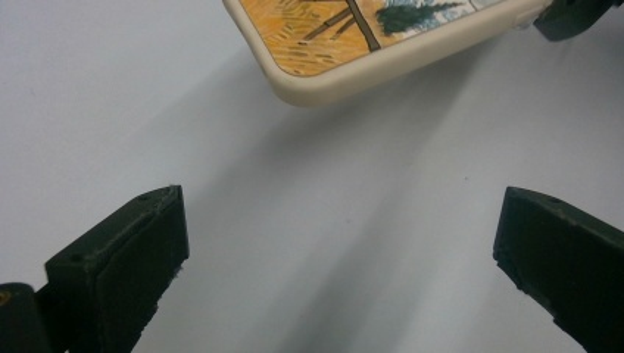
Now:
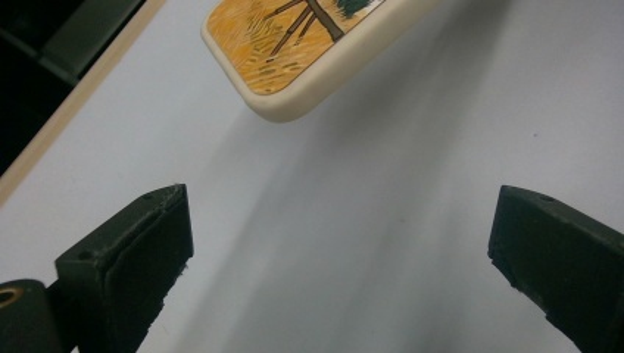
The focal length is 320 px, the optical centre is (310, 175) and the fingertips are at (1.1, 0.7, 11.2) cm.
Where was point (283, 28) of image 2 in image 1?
[320, 18]
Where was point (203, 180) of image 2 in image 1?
[158, 136]
